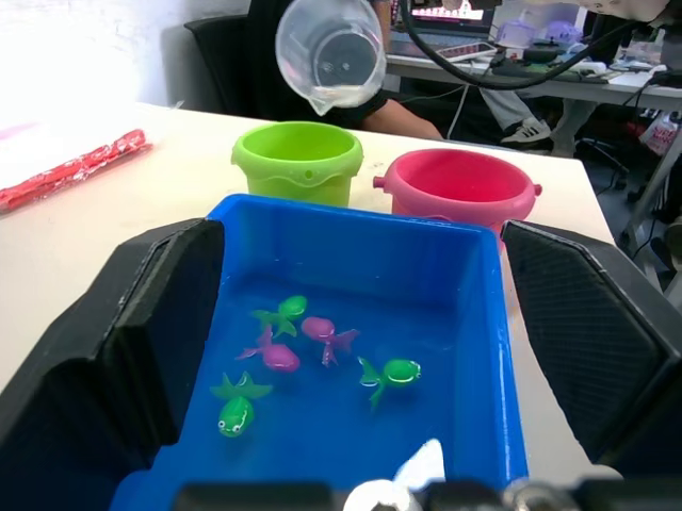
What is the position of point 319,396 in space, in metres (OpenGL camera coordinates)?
(-0.014, -0.081, -0.240)

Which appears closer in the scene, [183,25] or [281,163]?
[281,163]

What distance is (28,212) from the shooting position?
44.6 cm

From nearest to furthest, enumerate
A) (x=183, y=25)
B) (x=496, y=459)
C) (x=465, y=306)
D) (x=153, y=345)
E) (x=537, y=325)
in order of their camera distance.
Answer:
(x=153, y=345) < (x=537, y=325) < (x=496, y=459) < (x=465, y=306) < (x=183, y=25)

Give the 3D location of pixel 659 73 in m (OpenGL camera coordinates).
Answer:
(0.751, 0.433, -0.982)

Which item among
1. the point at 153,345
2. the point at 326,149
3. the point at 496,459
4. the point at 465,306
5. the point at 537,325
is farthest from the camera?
the point at 326,149

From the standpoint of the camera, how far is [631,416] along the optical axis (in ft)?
0.198

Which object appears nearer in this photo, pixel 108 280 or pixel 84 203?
pixel 108 280

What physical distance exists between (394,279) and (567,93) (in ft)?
3.145

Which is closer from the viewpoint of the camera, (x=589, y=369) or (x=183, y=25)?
(x=589, y=369)

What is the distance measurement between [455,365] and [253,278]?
0.525ft

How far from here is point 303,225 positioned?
0.980ft

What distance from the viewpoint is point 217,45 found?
1.065 m

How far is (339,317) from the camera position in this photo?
29.3cm

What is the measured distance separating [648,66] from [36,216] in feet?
4.445

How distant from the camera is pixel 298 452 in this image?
0.214 meters

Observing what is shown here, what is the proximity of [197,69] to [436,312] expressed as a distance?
3.549 ft

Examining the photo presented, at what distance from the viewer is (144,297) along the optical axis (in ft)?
0.199

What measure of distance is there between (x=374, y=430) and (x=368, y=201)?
27.8 cm

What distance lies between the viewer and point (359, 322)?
29.0 cm

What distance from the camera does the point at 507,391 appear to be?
0.585ft

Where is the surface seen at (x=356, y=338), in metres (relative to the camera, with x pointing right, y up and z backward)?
(0.009, -0.054, -0.278)

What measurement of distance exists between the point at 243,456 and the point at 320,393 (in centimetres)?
5.3
